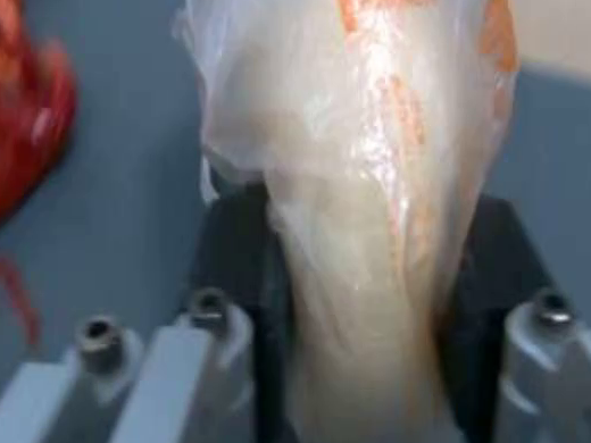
Depth estimate for point (26, 265), please. Answer in centimeters. Just the number. Answer: 14.2
Point (50, 135) is how far from the camera? Answer in centimeters. Just the number. Answer: 15.9
am i right that point (134, 2) is further from camera than point (167, 225)
True or false? Answer: True.
Given 24cm, is point (9, 157) nearer the camera than that? True or false? Answer: True.
